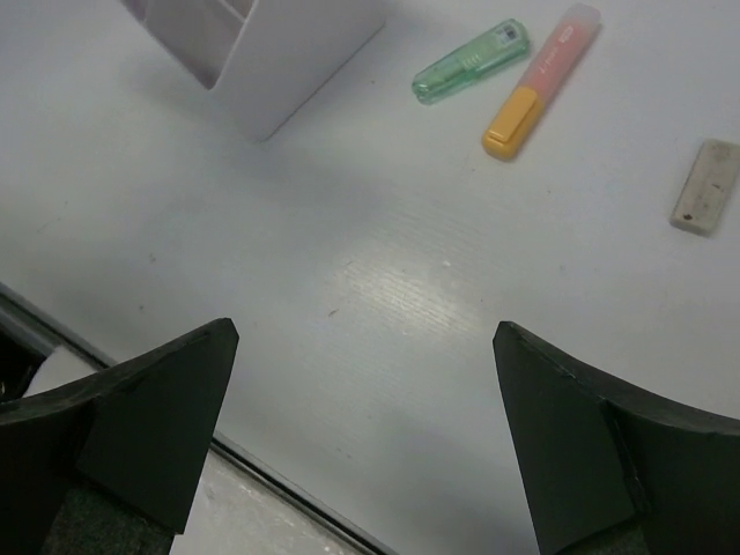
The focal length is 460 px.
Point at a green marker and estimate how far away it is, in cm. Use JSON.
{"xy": [502, 45], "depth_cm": 31.3}
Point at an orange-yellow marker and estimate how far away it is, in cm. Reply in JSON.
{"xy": [574, 34], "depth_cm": 30.5}
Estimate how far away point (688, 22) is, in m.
0.292
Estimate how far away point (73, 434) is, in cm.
7.3
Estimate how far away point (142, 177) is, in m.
0.387
